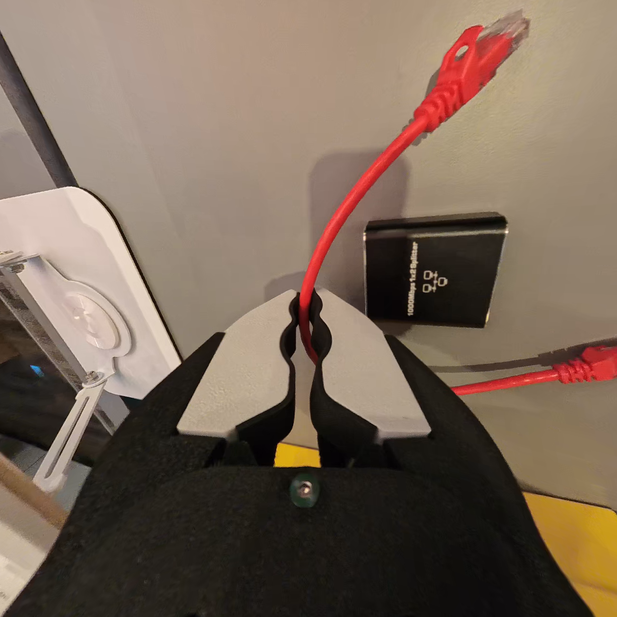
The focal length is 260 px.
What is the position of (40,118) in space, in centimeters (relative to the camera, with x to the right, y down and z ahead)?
(-17.4, -12.4, 16.9)

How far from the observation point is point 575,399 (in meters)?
0.149

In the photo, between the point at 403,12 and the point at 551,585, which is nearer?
the point at 551,585

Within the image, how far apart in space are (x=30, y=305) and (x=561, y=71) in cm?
45.4

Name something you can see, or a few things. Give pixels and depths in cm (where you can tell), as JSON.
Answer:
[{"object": "red ethernet cord", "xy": [337, 227]}, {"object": "counter", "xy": [200, 117], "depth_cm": 13.8}, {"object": "black switch", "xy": [430, 270], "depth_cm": 11.9}]

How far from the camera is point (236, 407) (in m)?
0.069

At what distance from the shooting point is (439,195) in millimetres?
122

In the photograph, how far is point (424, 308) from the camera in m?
0.129

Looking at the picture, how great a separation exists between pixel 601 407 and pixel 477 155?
6.23 inches

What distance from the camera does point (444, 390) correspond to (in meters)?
0.075

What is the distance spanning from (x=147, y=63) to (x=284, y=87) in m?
0.076

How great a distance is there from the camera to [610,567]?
0.151 meters

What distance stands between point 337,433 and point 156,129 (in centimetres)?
18.4

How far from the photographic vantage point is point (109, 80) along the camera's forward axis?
142 millimetres

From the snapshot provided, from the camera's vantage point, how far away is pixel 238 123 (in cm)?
13.3

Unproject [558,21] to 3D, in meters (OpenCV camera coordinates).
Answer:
(0.084, -0.096, 0.087)

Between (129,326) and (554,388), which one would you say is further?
(129,326)

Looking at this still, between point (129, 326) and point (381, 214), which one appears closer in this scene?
point (381, 214)
